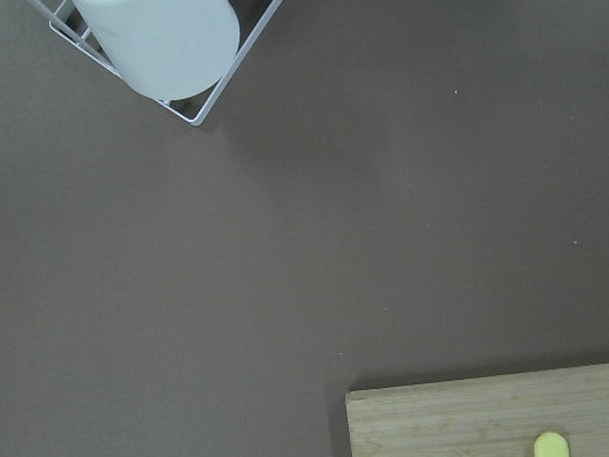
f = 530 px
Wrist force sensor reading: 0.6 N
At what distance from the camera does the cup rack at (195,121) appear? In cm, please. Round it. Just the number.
39
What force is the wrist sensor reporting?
The wrist sensor is reporting a force of 0.6 N.
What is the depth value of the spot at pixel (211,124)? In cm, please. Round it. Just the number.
39
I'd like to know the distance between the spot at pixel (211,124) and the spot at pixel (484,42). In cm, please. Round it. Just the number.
21
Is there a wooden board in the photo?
Yes, there is.
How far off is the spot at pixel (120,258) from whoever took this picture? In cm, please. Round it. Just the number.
39
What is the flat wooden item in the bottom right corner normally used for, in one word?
Cutting
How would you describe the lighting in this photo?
Dim, with soft shadows
